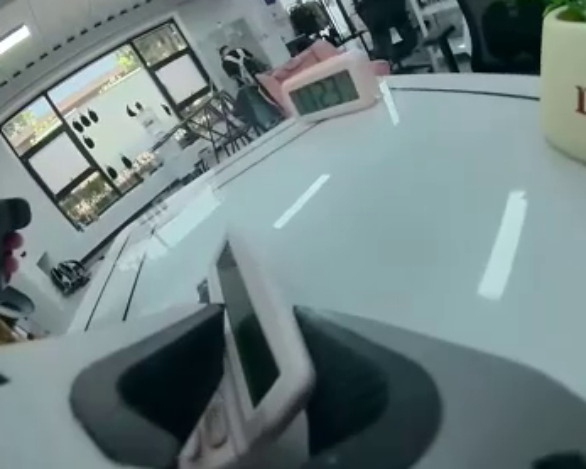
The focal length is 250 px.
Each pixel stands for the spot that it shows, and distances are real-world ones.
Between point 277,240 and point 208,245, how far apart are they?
0.091m

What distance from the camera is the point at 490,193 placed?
13.2 centimetres

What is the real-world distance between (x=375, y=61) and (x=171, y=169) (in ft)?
10.979

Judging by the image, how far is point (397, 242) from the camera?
0.147 meters

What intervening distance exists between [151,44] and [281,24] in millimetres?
2408

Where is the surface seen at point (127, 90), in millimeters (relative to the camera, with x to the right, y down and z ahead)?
(-2697, -2289, 3201)

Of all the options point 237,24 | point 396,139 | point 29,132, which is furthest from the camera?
point 237,24

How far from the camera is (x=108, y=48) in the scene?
2675 mm

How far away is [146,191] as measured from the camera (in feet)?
12.690

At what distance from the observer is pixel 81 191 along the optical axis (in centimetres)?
331.5

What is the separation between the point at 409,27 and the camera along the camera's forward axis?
6.480 feet

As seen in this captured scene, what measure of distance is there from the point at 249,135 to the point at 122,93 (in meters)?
2.615

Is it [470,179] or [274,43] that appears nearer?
[470,179]

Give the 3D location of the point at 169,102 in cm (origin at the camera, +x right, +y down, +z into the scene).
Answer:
(-212.0, -224.7, 368.2)

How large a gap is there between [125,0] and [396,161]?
4539 millimetres

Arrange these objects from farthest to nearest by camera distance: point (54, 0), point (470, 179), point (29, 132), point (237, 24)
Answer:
1. point (237, 24)
2. point (29, 132)
3. point (54, 0)
4. point (470, 179)

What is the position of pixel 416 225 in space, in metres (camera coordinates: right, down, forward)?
(0.074, -0.004, 0.148)

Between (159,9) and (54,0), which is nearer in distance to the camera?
(54,0)

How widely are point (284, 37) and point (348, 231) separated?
16.863 feet

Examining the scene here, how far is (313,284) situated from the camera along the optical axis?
0.512ft

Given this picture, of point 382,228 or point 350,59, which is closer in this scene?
point 382,228

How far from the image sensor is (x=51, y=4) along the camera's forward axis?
1.287 m

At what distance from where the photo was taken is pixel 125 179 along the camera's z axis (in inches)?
145.12
